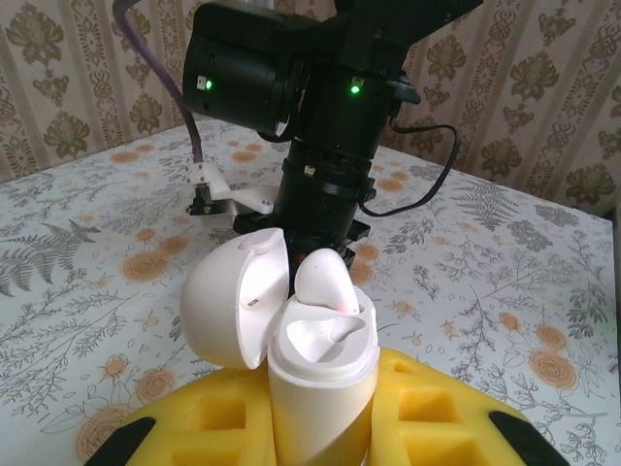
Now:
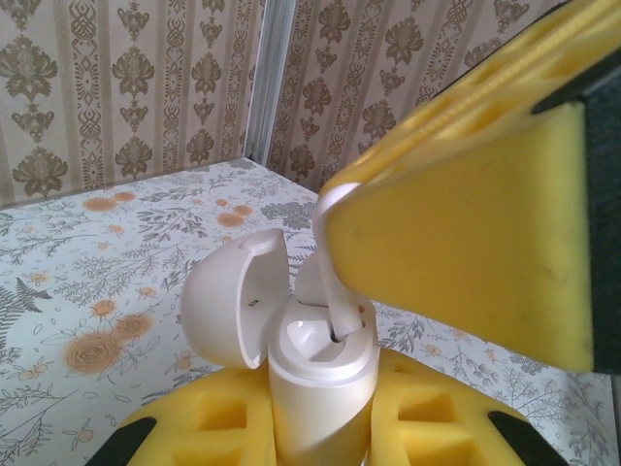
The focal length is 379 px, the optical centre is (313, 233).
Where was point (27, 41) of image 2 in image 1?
[32, 7]
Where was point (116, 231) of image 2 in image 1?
[143, 176]
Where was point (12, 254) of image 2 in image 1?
[60, 203]
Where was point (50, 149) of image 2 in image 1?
[71, 112]
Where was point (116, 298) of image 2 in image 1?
[155, 226]
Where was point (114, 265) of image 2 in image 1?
[148, 202]
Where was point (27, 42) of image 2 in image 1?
[32, 8]
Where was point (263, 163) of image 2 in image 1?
hidden
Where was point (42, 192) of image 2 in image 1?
[71, 154]
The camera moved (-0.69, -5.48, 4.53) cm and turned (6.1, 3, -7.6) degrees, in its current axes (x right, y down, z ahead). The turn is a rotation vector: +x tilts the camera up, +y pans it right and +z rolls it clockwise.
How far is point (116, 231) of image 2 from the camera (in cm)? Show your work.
In image 1: (143, 176)
Lens distortion: small
With the camera's turn undone = (143, 176) rotated by (-6.1, -3, 7.6) degrees = (128, 192)
Parallax in y = 192 - 231 = -39 px
Pixels from centre = 192 - 233 = -41 px
Depth = (focal length · move down - pixels from centre · move ahead) / parallax = (379 · (-5.48) - (-41) · 4.53) / (-39) = (-2076.92 - (-185.73)) / (-39) = -1891.19 / (-39) = 48.5 cm
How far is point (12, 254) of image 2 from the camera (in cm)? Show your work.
In image 1: (60, 203)
Lens distortion: small
With the camera's turn undone = (60, 203) rotated by (-6.1, -3, 7.6) degrees = (36, 207)
Parallax in y = 207 - 254 = -47 px
Pixels from centre = 207 - 233 = -26 px
Depth = (focal length · move down - pixels from centre · move ahead) / parallax = (379 · (-5.48) - (-26) · 4.53) / (-47) = (-2076.92 - (-117.78)) / (-47) = -1959.14 / (-47) = 41.7 cm
